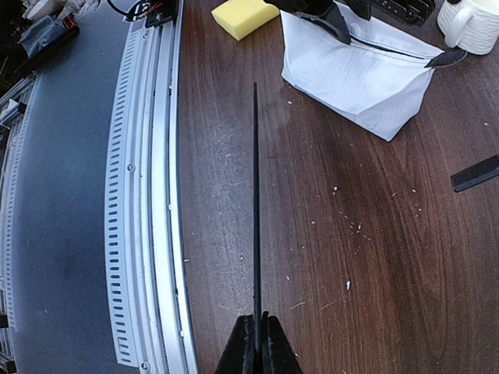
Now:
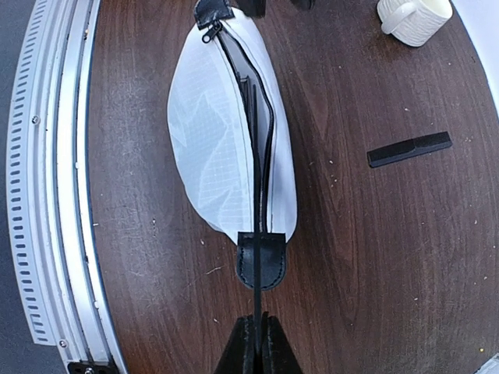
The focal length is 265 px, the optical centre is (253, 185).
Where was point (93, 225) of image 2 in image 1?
[184, 261]
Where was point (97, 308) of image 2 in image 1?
[183, 337]
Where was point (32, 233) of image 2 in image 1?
[126, 265]
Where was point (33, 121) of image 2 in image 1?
[129, 168]
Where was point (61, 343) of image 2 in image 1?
[143, 365]
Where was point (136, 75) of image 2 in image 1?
[219, 124]
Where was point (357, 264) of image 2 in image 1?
[445, 297]
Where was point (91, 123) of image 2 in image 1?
[182, 169]
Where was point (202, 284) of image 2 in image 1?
[286, 319]
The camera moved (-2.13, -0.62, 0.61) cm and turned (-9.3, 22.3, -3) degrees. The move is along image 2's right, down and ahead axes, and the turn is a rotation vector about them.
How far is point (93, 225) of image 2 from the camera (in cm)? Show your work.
In image 1: (184, 261)
Lens distortion: too large to triangulate
Depth by eye ≈ 25.0 cm
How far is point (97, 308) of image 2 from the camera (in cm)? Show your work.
In image 1: (183, 337)
Lens distortion: too large to triangulate
Depth by eye ≈ 24.1 cm
